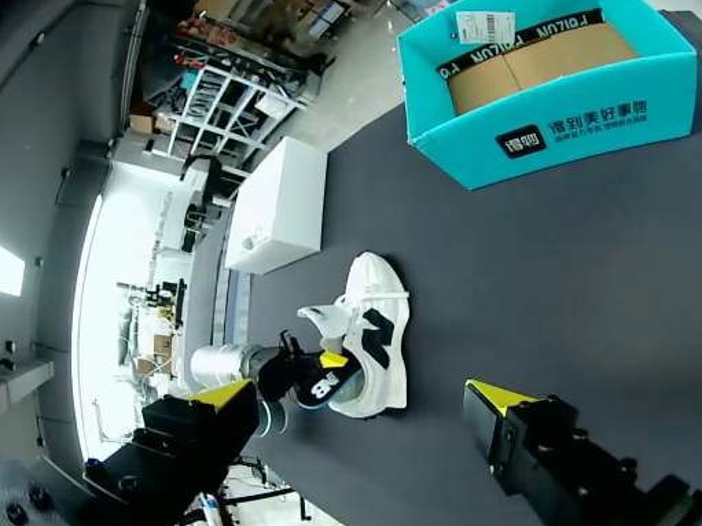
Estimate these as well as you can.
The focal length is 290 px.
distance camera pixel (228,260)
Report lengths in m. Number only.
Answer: 0.920
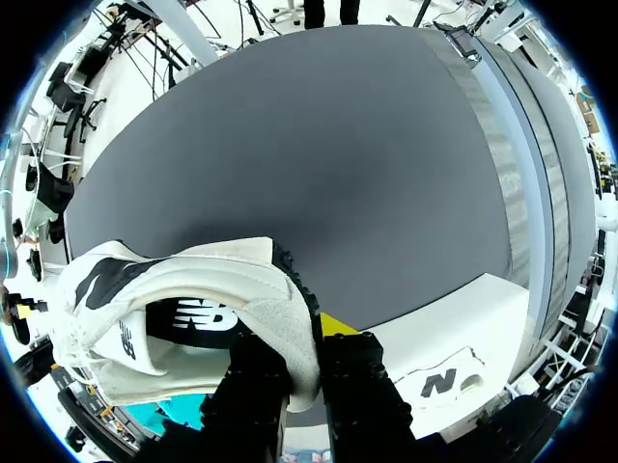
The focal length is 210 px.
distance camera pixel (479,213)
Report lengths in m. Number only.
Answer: 0.314
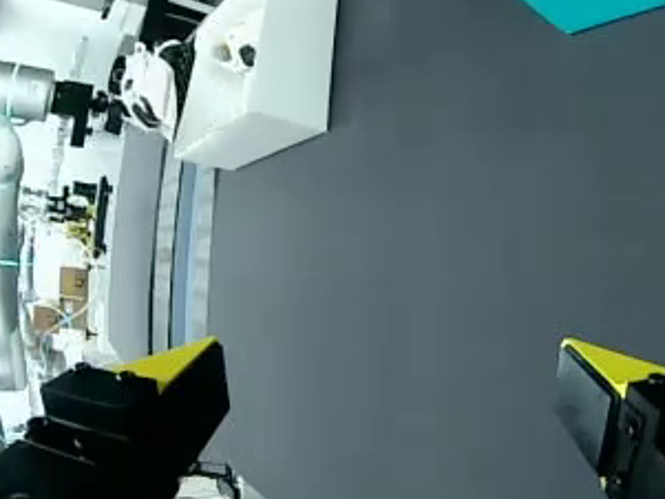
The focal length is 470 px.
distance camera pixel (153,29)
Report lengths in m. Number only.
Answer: 3.094
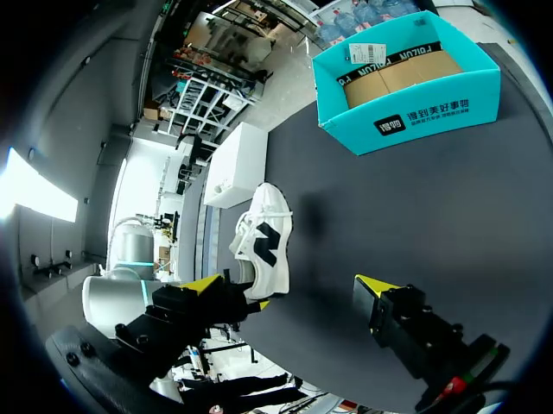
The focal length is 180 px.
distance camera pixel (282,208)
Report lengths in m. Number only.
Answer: 0.425
